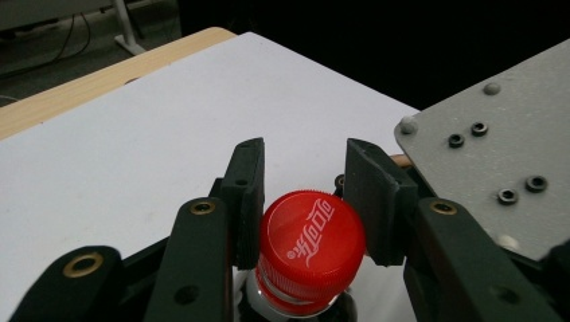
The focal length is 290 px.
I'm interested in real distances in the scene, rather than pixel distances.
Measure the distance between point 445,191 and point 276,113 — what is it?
0.348 meters

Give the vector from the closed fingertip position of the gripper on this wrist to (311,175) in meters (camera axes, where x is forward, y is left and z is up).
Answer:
(0.248, -0.022, -0.015)

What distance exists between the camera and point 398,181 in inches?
3.16

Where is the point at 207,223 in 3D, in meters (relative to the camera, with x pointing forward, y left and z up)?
(0.069, 0.018, -0.015)

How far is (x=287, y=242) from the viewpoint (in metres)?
0.084

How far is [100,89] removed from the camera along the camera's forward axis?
44.6 centimetres

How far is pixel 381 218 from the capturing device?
0.086m

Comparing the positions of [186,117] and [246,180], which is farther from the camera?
[186,117]

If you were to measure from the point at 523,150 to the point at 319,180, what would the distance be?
0.892 ft

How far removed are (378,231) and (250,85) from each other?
16.14 inches

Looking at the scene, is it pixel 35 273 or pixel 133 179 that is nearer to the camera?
pixel 35 273

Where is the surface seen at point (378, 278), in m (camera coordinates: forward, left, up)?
(0.285, -0.092, -0.115)

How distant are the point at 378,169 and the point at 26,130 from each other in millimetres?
439

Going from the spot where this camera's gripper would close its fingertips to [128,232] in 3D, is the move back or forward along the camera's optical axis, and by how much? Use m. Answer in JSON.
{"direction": "forward", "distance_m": 0.176}

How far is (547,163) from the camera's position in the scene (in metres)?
0.082

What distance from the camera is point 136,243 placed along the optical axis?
0.282 metres

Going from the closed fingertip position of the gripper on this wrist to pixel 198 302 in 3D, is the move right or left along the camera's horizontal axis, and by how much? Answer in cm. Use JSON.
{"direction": "left", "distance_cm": 2.4}

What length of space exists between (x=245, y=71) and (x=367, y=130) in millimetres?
222

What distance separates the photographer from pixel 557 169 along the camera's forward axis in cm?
8.1

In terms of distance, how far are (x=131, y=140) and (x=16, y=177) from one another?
0.388 feet

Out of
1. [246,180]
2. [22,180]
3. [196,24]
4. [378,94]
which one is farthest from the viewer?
[196,24]

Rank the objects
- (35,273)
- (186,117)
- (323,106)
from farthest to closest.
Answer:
(323,106)
(186,117)
(35,273)

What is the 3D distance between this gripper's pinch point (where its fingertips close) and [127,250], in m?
0.245

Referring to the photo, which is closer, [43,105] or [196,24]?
[43,105]

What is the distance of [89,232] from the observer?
283 mm

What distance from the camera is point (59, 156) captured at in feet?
1.103

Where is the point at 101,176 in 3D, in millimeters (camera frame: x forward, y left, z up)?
(326, 206, -17)
